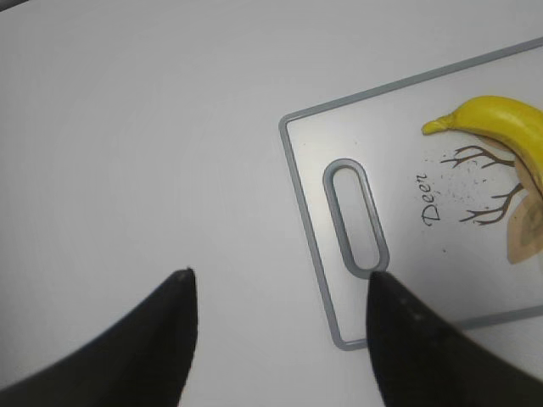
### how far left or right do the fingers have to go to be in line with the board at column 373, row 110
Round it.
Right: 9 centimeters.

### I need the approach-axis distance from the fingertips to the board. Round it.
28 centimeters.

